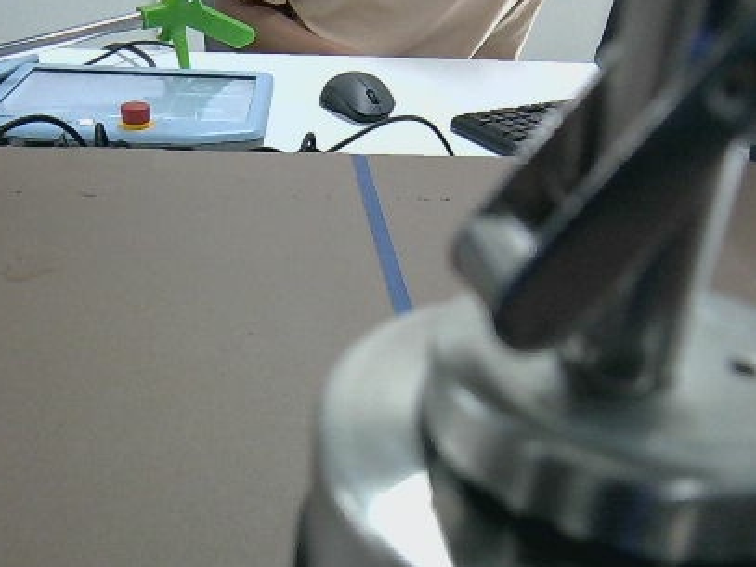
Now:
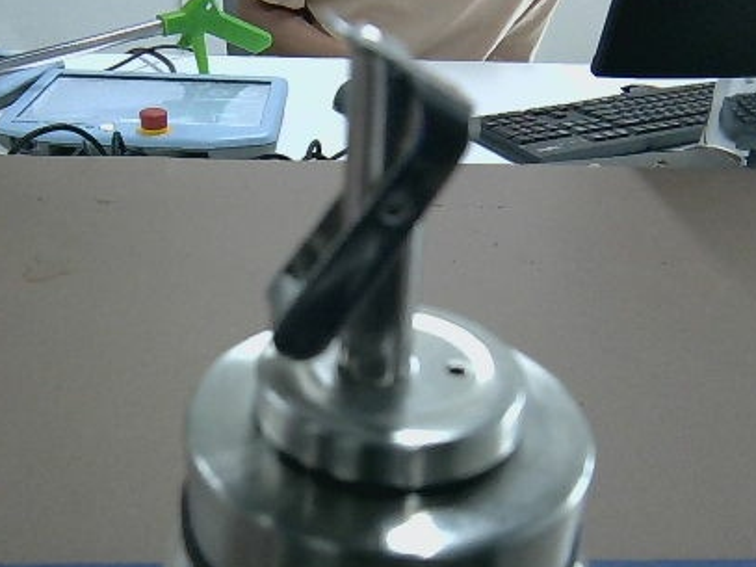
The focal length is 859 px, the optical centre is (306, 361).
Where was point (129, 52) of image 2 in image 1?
[105, 48]
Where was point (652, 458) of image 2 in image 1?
hidden
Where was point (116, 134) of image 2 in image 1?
[98, 126]
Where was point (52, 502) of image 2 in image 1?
[42, 530]
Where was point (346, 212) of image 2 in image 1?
moved
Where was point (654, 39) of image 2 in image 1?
hidden
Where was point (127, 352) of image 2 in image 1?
[120, 357]
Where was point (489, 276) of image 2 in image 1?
hidden
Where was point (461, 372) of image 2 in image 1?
moved
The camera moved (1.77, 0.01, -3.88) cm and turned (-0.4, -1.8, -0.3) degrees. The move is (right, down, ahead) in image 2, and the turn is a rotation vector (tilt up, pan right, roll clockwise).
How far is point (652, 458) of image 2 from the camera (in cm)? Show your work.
In image 1: hidden, so can't triangulate
Estimated depth ≈ 36.3 cm
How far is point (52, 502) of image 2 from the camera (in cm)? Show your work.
In image 1: (42, 530)
Lens distortion: small
With the camera's turn undone = (42, 530) rotated by (0.4, 1.8, 0.3) degrees = (71, 521)
Parallax in x = 71 - 52 = 19 px
Pixels from centre = 71 - 306 = -235 px
Depth = (focal length · move right - pixels from centre · move ahead) / parallax = (859 · 1.77 - (-235) · (-3.88)) / 19 = (1520.43 - 911.8) / 19 = 608.63 / 19 = 32.0 cm
